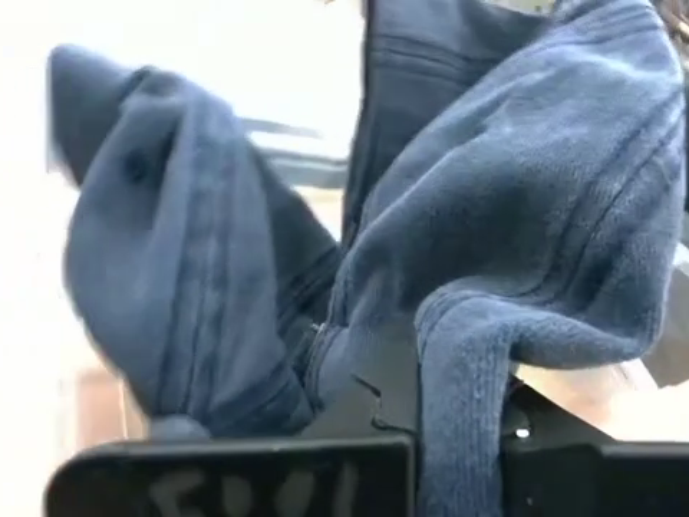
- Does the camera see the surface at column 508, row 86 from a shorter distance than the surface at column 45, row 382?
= Yep
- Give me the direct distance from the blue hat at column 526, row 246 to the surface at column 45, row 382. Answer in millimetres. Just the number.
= 220
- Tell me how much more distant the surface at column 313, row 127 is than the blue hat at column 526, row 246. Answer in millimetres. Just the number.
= 316
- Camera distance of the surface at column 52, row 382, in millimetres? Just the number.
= 220
